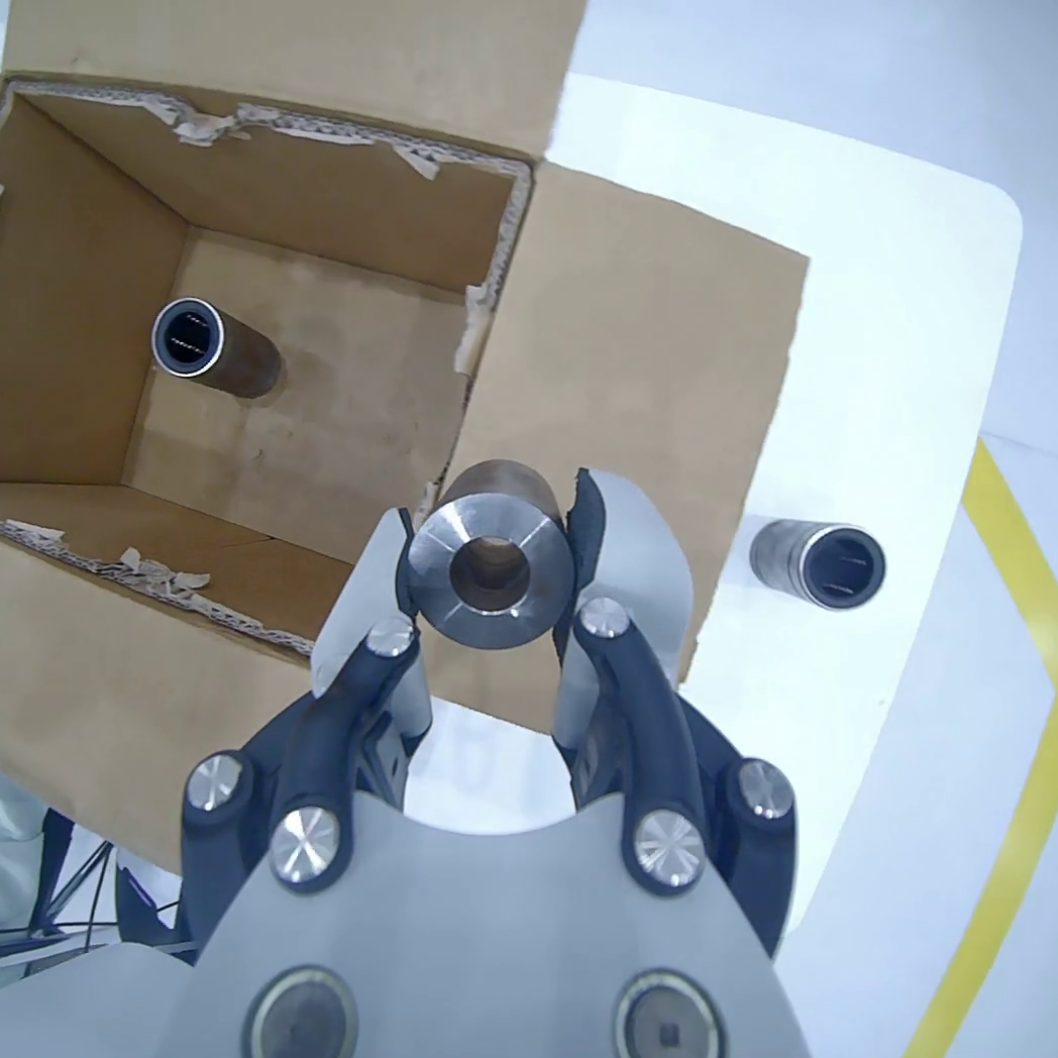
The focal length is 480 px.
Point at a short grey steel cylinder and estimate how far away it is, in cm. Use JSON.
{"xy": [213, 349], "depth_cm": 30.0}
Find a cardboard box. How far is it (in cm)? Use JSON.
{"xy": [338, 176], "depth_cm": 24.1}
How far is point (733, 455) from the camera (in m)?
0.192
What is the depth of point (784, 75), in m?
0.910
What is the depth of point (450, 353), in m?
0.353
